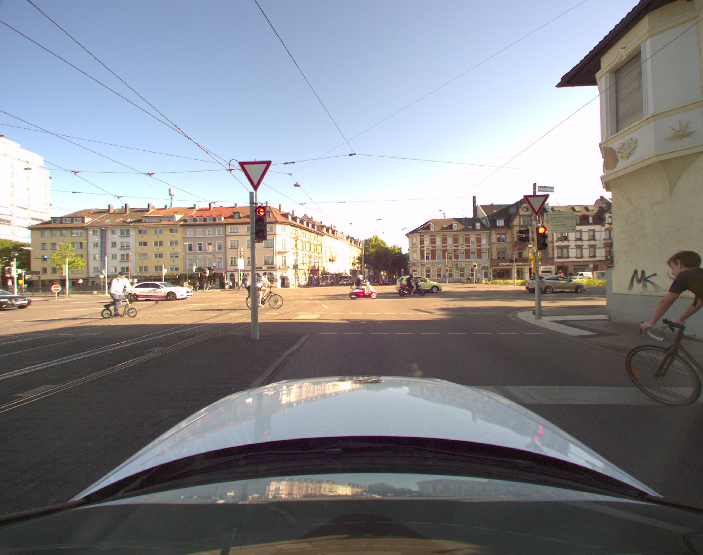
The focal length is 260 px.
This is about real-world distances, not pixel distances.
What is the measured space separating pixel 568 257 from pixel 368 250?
44.3 m

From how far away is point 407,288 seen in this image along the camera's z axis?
1925 cm

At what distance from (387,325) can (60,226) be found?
8500 cm

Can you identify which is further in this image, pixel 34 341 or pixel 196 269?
pixel 196 269

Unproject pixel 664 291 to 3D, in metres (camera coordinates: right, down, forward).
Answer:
(3.37, 0.17, 2.87)

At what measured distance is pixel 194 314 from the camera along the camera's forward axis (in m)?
11.1

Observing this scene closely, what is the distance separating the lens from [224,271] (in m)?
58.2

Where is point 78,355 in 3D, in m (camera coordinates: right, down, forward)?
(-5.47, 1.54, 5.17)

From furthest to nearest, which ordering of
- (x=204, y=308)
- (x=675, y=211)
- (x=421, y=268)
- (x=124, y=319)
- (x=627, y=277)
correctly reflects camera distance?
(x=421, y=268) → (x=204, y=308) → (x=124, y=319) → (x=627, y=277) → (x=675, y=211)

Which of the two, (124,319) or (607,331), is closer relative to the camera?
(607,331)

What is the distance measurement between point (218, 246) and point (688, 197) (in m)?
65.6

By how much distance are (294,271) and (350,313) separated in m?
52.7

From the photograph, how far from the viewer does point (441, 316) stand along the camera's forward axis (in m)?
9.92

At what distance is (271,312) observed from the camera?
440 inches

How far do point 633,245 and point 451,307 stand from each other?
649cm

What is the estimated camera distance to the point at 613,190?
24.6 feet

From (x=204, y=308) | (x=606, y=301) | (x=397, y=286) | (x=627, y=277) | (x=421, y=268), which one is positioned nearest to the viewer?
(x=627, y=277)

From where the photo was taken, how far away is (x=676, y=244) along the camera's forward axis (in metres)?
6.06

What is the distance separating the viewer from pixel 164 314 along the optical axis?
1141 cm

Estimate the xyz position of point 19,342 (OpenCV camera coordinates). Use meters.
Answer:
(-8.21, 1.60, 6.41)

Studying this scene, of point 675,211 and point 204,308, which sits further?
point 204,308

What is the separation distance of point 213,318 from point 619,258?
13043mm

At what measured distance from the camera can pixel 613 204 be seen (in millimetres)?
7484
